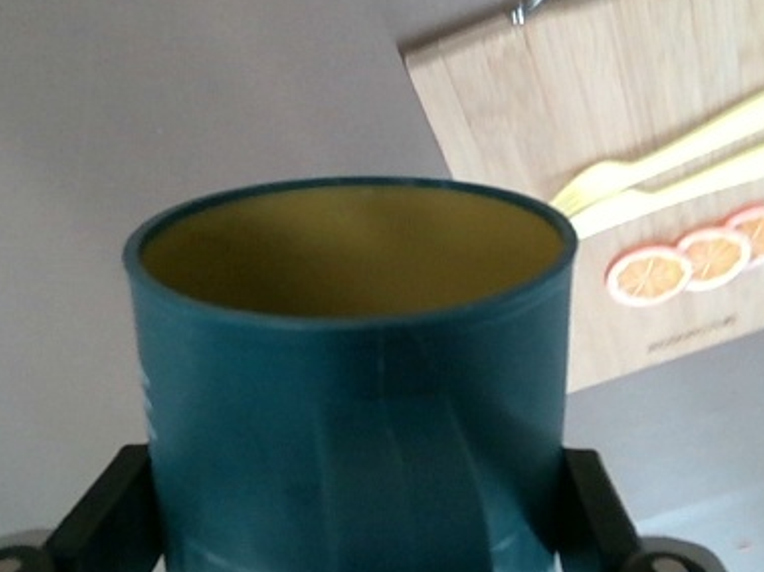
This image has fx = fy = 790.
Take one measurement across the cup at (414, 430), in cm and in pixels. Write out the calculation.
True span ≈ 6.7 cm
Edge pixels: (150, 430), (562, 430)
Apparent span = 562 - 150 = 412 px
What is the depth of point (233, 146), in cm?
45.6
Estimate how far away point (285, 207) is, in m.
0.16
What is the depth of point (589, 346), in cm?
59.1
